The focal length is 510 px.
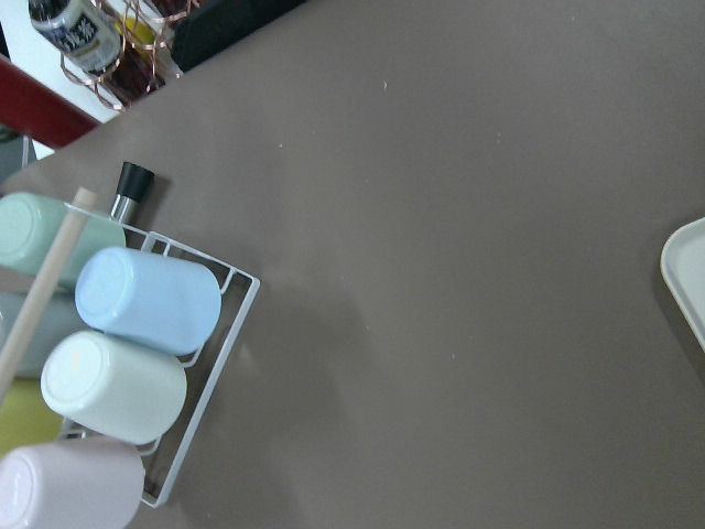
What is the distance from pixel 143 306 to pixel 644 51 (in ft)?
1.53

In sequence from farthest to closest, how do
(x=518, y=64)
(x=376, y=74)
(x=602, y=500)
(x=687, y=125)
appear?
1. (x=376, y=74)
2. (x=518, y=64)
3. (x=687, y=125)
4. (x=602, y=500)

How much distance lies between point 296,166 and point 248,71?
0.13 metres

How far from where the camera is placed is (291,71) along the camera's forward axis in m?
0.53

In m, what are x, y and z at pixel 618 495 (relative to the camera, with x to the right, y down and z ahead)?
(0.203, 0.174, 0.390)

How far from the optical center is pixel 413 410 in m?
0.44

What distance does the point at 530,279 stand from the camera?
0.44 meters

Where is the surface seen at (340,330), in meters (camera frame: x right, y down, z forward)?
(-0.011, 0.057, 0.467)

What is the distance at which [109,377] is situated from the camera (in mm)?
348

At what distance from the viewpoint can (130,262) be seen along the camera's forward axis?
364 mm

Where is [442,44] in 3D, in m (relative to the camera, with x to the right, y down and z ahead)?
(0.086, -0.215, 0.494)

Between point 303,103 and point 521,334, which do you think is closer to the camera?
point 521,334

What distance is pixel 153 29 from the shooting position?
2.072 ft

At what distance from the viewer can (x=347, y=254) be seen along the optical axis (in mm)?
479

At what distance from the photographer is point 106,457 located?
1.245 feet

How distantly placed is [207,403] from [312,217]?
20.3cm

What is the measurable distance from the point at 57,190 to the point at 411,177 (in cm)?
39.9

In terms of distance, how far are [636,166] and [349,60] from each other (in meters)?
0.28

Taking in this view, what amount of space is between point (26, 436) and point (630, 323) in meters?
0.49

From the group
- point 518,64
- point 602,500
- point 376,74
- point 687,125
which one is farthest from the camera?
point 376,74

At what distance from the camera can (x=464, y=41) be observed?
490 millimetres

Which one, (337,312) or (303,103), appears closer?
(337,312)
